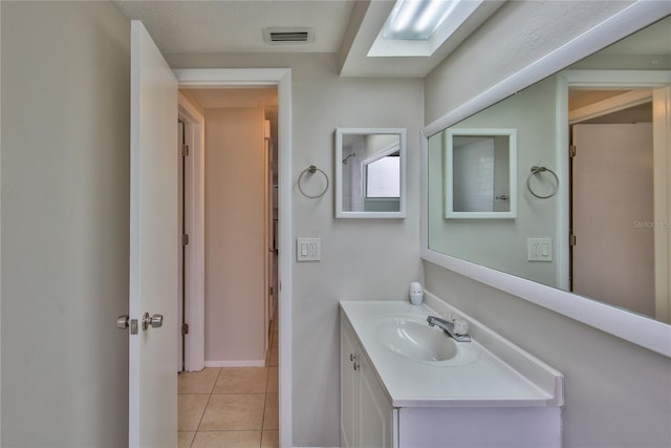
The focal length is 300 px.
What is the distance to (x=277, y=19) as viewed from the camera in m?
1.39

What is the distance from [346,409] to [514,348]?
2.97 ft

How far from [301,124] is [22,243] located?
1.23 metres

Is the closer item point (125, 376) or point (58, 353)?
point (58, 353)

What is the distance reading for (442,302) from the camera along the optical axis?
4.88 ft

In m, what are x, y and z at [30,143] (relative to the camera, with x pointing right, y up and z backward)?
(-0.91, 0.24, -0.91)

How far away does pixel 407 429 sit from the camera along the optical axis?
0.83 metres

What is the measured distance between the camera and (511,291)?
1010 mm

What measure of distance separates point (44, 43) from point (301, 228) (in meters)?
1.19

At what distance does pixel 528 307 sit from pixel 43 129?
164 cm

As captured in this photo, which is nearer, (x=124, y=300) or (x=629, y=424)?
(x=629, y=424)

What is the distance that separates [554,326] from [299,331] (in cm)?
120

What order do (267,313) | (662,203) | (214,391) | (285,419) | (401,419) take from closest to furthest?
(662,203) → (401,419) → (285,419) → (214,391) → (267,313)

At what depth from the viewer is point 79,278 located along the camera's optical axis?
1088 millimetres

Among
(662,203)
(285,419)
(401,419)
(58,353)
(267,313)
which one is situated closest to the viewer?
(662,203)

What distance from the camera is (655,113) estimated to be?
0.60 m

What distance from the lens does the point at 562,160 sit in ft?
2.71

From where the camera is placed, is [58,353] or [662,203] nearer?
[662,203]

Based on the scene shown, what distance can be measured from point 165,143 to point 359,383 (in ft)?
4.52

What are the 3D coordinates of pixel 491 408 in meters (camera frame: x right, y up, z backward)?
(0.43, -0.51, -0.84)

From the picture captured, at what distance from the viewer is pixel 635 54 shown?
2.10ft

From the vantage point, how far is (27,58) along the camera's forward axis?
90 cm

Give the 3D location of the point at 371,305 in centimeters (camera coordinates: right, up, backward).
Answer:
(20, -44, -164)
